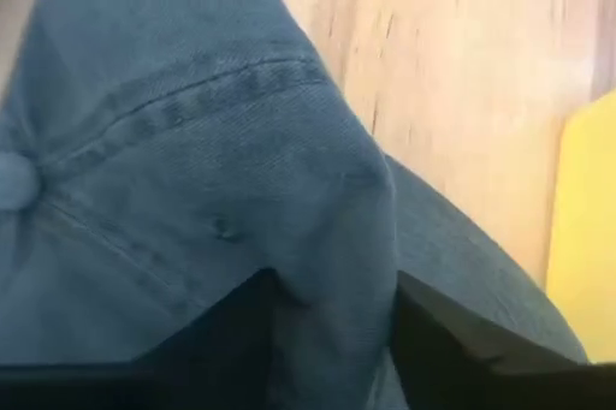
how far left right up down to get on the top button
Report lengths in cm.
=> 9.5 to the left; 2.8 up
Estimate how far from the lens the top button is. Report lengths in cm. Number only.
=> 11.2
